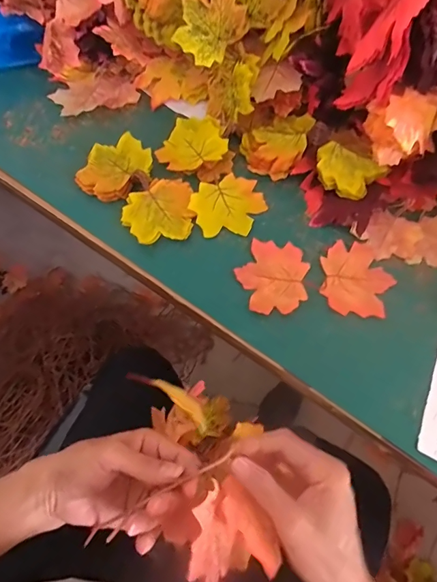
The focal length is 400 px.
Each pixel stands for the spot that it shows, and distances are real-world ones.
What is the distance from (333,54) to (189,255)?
0.963ft

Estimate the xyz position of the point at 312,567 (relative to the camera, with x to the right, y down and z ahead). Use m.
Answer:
(0.068, 0.197, 0.306)

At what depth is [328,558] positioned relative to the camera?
0.308 m

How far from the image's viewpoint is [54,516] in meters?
0.356

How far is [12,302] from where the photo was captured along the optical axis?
42.99 inches

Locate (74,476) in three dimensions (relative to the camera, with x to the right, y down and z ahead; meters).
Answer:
(-0.116, 0.148, 0.335)

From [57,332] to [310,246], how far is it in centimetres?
73.0

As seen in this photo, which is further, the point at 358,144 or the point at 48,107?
the point at 48,107

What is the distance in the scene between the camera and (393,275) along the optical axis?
1.502 feet

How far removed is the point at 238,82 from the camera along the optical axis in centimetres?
49.0

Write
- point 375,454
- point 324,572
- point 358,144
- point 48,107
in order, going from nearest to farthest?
point 324,572
point 358,144
point 48,107
point 375,454

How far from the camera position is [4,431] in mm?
882

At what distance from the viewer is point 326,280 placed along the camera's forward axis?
452mm

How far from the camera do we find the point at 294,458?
0.341m

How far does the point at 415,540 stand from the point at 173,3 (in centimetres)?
110.2

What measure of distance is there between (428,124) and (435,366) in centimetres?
25.4

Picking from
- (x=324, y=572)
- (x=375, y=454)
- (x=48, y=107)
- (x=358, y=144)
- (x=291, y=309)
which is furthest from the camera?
(x=375, y=454)

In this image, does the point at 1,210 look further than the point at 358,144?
Yes

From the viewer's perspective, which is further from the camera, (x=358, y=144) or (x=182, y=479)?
(x=358, y=144)

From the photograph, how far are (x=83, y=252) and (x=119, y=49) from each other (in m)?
0.699

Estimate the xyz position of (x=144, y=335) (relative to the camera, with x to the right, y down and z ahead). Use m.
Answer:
(-0.204, 0.117, 1.105)

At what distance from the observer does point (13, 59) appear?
22.37 inches

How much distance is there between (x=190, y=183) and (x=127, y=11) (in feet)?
0.883
